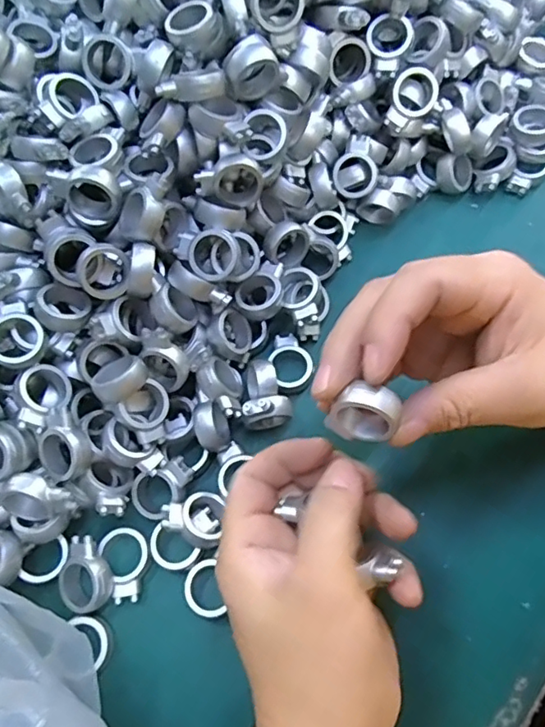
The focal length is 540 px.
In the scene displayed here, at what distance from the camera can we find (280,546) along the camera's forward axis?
0.714 feet

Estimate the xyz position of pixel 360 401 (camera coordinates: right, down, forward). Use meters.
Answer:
(0.032, 0.014, 0.196)

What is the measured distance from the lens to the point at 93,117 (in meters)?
0.271

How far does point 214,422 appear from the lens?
27.3 cm

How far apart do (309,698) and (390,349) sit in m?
0.119

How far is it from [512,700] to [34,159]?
334 millimetres

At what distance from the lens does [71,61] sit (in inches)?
11.38

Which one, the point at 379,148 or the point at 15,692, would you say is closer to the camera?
the point at 15,692

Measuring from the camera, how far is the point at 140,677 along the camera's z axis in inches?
9.89

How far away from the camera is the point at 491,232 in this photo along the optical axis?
0.341m

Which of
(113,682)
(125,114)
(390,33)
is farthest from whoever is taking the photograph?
(390,33)

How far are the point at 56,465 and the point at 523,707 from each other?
0.778 ft

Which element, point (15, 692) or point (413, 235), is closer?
point (15, 692)

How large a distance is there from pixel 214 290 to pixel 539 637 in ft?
0.736

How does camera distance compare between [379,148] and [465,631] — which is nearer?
[465,631]

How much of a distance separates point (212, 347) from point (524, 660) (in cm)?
20.9

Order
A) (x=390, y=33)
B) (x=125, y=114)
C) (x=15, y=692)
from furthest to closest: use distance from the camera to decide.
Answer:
(x=390, y=33) → (x=125, y=114) → (x=15, y=692)

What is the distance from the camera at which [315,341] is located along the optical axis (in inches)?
12.24

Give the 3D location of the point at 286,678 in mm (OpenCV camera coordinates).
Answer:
(5, 107, 184)

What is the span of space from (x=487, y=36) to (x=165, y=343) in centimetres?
26.6

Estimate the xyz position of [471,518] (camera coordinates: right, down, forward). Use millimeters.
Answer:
(100, 78, 273)

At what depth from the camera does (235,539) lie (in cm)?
21.4

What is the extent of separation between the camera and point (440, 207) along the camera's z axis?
0.344m
